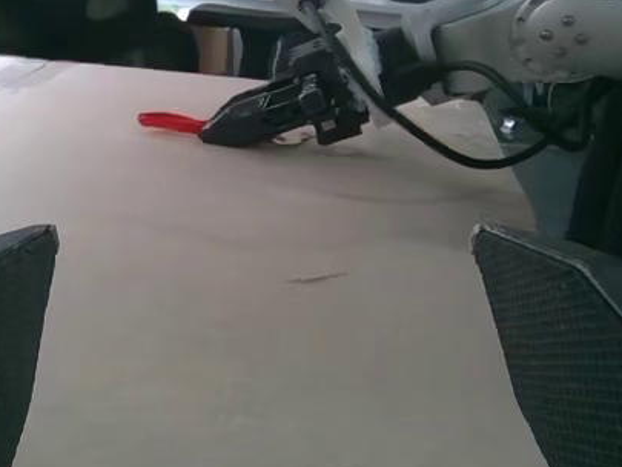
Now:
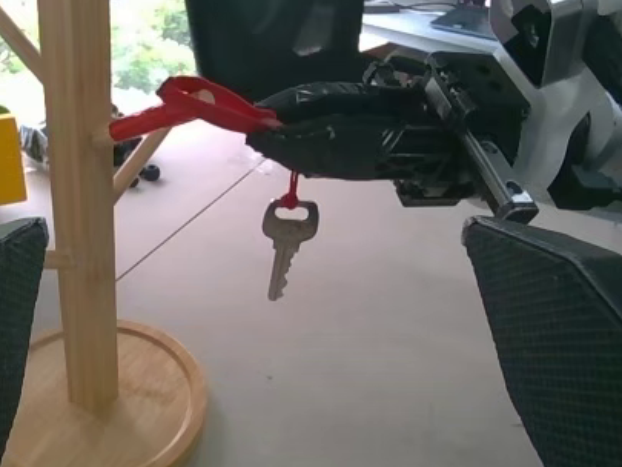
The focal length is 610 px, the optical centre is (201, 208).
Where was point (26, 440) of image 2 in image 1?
out of view
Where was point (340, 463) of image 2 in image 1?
hidden
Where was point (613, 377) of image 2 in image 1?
on the gripper
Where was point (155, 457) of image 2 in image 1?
out of view
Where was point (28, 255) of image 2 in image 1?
on the gripper
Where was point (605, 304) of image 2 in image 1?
on the gripper
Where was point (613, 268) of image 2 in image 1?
on the gripper
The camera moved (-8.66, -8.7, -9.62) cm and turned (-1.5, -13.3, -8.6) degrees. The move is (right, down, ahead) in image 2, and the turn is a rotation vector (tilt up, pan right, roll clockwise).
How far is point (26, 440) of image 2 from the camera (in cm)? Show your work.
In image 1: out of view, so can't triangulate
Estimated depth ~ 30.4 cm
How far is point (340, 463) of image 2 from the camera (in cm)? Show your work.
In image 1: hidden, so can't triangulate
Estimated depth ~ 31.4 cm
